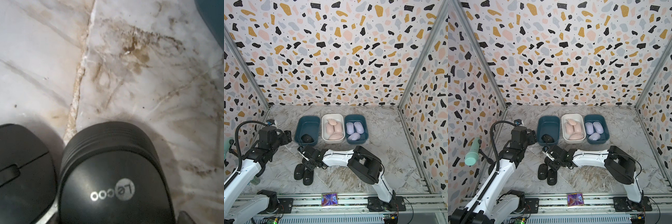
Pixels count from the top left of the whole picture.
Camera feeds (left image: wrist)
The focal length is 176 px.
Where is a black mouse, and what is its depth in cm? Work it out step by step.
Position in the image: (111, 173)
Endpoints: (58, 201), (171, 200)
Size in the image = √((171 - 58)² + (201 - 200)²) = 113 px
Actual size ≈ 5.5 cm
Distance from the camera = focal length · actual size / size in the image = 176 · 5.5 / 113 = 8.6 cm
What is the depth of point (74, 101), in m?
0.117
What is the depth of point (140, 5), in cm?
12.6
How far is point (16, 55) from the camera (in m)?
0.120
